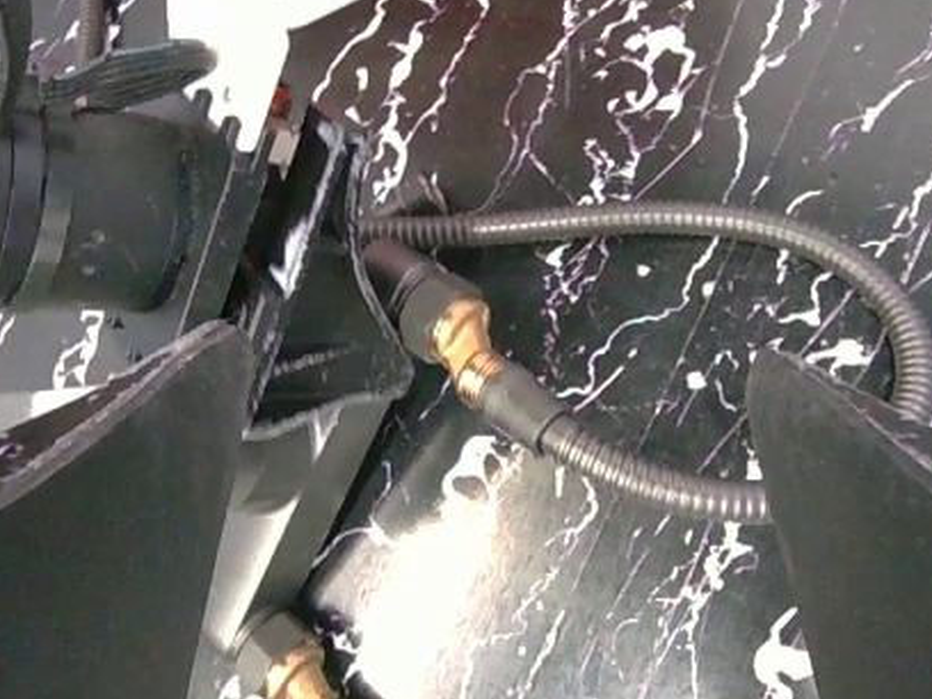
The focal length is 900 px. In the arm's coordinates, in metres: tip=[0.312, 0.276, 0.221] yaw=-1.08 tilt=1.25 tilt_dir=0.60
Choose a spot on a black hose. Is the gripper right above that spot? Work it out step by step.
Black hose: pixel (686, 494)
Where the gripper would land: (650, 482)
Gap right in the picture: about 0.012 m
Gap up in the picture: about -0.004 m
Picture right, in the arm's axes = (cos(yaw), sin(yaw)) = (cos(-1.08), sin(-1.08)) = (0.471, -0.882)
Picture up, in the arm's axes = (-sin(yaw), cos(yaw)) = (0.882, 0.471)
Move = gap right * picture right + gap up * picture up = 0.012 * (0.471, -0.882) + (-0.004) * (0.882, 0.471) = (0.002, -0.012) m
Goal = tip + move = (0.312, 0.276) + (0.002, -0.012) = (0.314, 0.264) m
Length of the move = sqrt(0.002^2 + (-0.012)^2) = 0.012 m
Lined up (within 0.02 m)? 0.012 < 0.02, so yes
